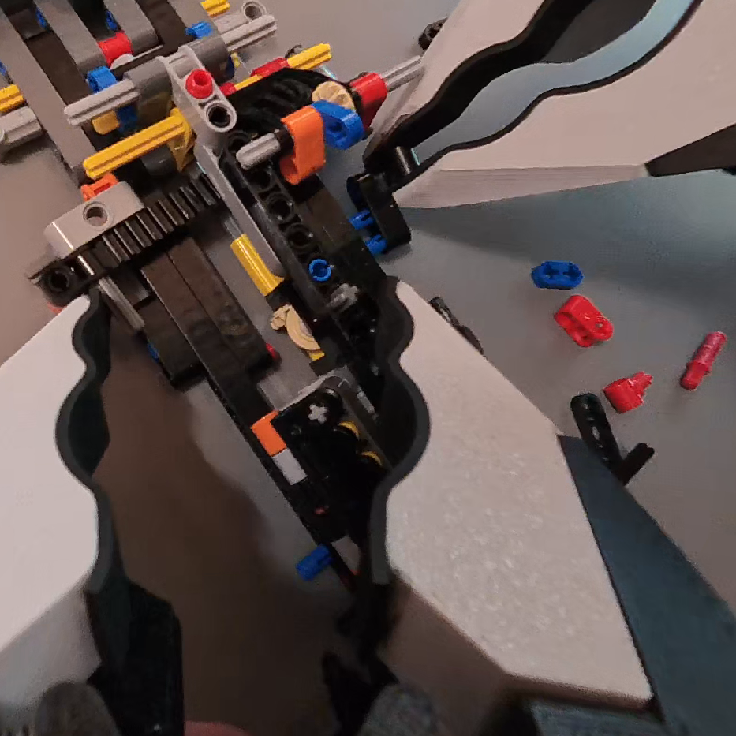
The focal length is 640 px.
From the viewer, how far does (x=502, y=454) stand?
9.3 centimetres

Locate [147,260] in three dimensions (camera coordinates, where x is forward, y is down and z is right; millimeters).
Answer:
(141, -25, -53)

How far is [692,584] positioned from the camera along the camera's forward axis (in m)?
0.079

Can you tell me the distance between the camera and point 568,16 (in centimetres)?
15.5

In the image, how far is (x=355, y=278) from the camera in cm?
14.4

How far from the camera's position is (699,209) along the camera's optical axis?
24.9cm

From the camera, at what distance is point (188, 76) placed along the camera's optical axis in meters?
0.132

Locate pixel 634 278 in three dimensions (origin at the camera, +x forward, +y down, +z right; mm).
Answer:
(228, -29, 82)

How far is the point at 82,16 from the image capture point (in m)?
0.155

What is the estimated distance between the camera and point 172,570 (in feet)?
0.461

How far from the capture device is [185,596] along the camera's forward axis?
0.141 metres

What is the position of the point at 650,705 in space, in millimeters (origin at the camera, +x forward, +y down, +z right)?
(66, 32, 25)
